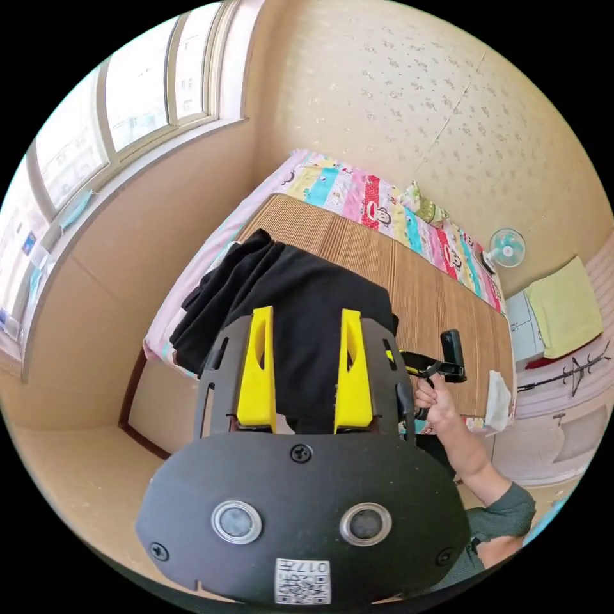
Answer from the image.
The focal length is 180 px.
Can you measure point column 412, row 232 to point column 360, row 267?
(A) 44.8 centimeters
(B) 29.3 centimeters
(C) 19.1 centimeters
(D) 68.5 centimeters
(D)
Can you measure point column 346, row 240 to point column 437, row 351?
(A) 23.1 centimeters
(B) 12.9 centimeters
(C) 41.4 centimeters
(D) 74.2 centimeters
(D)
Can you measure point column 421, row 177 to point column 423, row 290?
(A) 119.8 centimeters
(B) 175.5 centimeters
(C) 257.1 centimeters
(A)
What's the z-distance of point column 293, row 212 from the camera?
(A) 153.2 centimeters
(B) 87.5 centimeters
(B)
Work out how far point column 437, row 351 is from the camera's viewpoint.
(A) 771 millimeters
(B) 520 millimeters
(A)
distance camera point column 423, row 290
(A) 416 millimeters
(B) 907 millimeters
(B)
